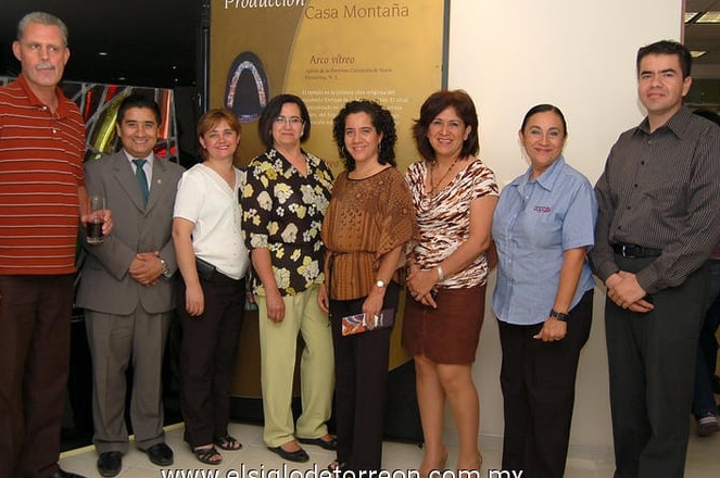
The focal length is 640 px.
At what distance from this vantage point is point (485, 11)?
3.24 meters

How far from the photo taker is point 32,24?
2582 mm

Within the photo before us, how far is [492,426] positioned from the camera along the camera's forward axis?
11.3 feet

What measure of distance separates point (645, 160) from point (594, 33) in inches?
37.7

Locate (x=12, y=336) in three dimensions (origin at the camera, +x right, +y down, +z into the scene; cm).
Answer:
(-141, 39, 259)

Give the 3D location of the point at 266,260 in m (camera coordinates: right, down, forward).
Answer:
(-0.43, 0.10, 2.96)

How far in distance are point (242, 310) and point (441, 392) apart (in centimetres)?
106

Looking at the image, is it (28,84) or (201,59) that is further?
(201,59)

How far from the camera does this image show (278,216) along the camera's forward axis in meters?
2.93

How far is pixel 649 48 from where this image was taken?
2481 mm

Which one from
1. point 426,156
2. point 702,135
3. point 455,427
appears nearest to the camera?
point 702,135

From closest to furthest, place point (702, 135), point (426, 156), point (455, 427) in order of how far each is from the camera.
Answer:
point (702, 135) → point (426, 156) → point (455, 427)

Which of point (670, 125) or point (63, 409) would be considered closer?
point (670, 125)

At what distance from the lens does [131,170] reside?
9.83 feet

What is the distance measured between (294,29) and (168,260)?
1.39m

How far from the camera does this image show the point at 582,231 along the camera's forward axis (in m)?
2.46

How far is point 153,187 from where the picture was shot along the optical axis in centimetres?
303

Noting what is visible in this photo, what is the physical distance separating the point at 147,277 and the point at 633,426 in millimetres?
2211

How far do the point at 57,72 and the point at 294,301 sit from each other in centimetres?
144

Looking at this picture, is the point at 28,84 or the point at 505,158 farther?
the point at 505,158

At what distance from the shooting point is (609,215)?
8.58 feet

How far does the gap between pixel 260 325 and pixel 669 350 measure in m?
1.76

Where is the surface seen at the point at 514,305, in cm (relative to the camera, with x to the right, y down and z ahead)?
(62, 27, 262)
